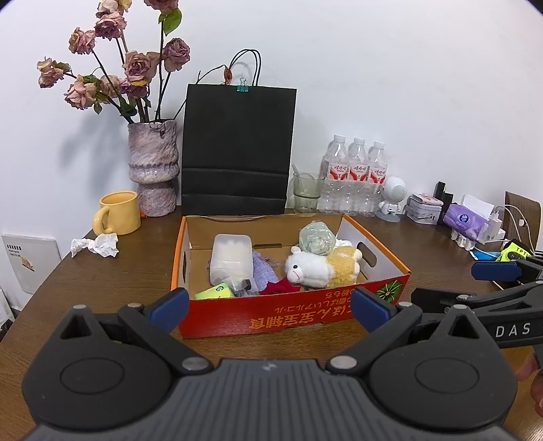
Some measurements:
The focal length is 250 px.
What is the distance between the camera and pixel (191, 30) in mm? Number only. 498
Which has the larger distance to the camera, pixel (377, 121) or pixel (279, 250)? pixel (377, 121)
How far is pixel (377, 121) located from pixel (462, 314) in mm? Number only. 719
Depth estimate for pixel (462, 314), please. [mm] Number only. 73
Pixel (163, 262) or pixel (120, 193), farther from camera? pixel (120, 193)
What's the depth to pixel (89, 131) in mm? Number only. 582
So how far is pixel (89, 131) from pixel (279, 250) in mm? Number only. 662
